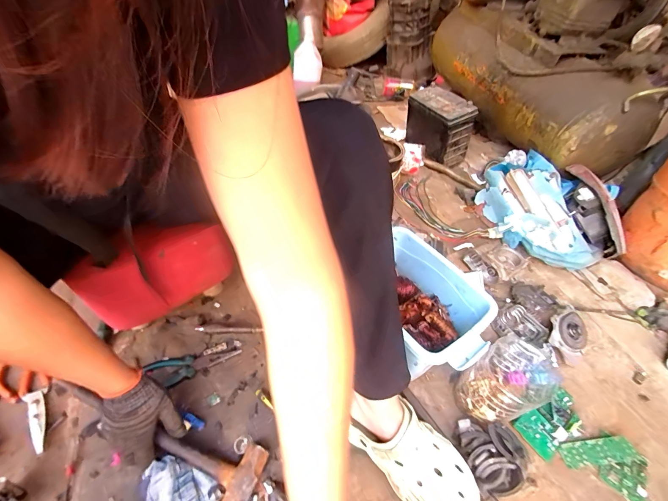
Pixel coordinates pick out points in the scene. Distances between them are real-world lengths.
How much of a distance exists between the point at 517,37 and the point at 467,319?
1037 mm

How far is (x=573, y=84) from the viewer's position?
2.959ft

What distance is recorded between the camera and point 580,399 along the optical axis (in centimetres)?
59.0

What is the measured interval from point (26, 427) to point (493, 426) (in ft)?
2.508

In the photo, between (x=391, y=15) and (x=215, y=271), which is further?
(x=391, y=15)

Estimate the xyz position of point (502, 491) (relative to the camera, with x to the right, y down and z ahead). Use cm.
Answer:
(25.6, 36.5, 45.8)

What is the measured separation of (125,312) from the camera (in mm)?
522

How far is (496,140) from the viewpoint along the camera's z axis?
1.268m

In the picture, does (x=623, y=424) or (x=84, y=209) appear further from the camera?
(x=623, y=424)

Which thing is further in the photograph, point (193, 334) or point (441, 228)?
point (441, 228)

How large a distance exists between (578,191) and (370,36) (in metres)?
1.421

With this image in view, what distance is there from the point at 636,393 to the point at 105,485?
965 mm

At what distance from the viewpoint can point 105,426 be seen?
1.424ft

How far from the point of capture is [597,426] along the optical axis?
55.5cm

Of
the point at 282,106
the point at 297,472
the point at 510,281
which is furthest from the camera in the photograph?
the point at 510,281

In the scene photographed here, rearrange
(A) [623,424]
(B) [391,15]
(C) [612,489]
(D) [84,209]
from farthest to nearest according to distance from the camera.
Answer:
(B) [391,15] → (A) [623,424] → (C) [612,489] → (D) [84,209]

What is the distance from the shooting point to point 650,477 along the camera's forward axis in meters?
0.510

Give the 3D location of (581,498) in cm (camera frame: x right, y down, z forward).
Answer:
(39.6, 39.8, 48.5)

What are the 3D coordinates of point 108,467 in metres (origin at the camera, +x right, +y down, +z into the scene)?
(-0.348, 0.335, 0.467)

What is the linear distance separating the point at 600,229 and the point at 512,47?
0.697 metres

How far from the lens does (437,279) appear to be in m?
0.634

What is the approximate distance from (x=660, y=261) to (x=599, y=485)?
0.573m

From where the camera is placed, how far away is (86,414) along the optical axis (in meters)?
0.519
